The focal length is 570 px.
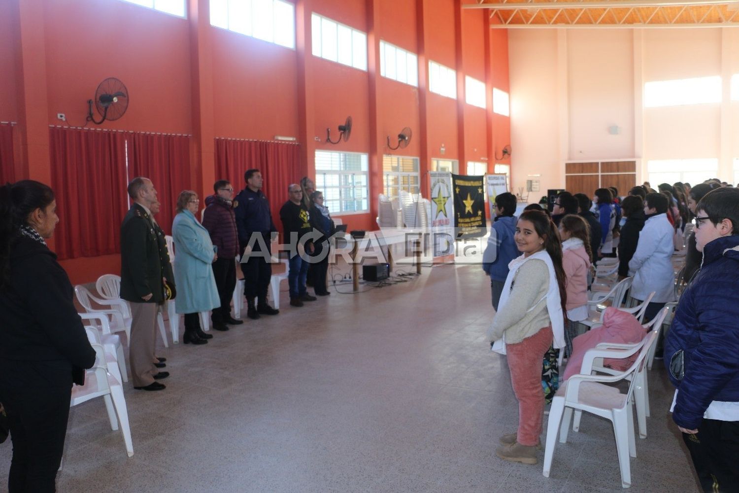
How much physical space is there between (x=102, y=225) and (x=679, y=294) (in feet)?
21.8

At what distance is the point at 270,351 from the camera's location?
501 centimetres

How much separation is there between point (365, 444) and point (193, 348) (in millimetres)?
2544

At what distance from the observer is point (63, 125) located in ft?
23.1

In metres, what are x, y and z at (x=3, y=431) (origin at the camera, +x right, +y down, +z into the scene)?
(-1.40, 0.71, 2.19)

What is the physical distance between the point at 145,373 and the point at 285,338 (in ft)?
5.19

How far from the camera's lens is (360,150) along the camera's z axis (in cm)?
1327

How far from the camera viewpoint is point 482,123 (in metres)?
19.6

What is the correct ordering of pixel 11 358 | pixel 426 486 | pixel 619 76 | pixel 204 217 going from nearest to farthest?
pixel 11 358
pixel 426 486
pixel 204 217
pixel 619 76

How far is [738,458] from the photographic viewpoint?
5.67 ft

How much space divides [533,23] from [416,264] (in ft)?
45.3

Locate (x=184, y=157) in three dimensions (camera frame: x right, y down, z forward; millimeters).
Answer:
(-2789, -1348, 8664)

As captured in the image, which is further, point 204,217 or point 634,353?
point 204,217

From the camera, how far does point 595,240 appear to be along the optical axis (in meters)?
6.01

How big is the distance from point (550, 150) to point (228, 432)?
19.6 meters

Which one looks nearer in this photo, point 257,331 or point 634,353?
point 634,353

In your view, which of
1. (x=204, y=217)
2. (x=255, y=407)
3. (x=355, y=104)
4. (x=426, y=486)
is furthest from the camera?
(x=355, y=104)

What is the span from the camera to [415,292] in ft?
25.8

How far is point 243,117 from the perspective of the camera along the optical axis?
9859mm

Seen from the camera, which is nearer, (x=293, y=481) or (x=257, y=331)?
(x=293, y=481)

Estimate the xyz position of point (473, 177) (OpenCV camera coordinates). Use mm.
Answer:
(1599, -1055, 8820)

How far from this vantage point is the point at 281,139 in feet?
35.1

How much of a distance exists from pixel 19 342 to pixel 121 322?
3.07m
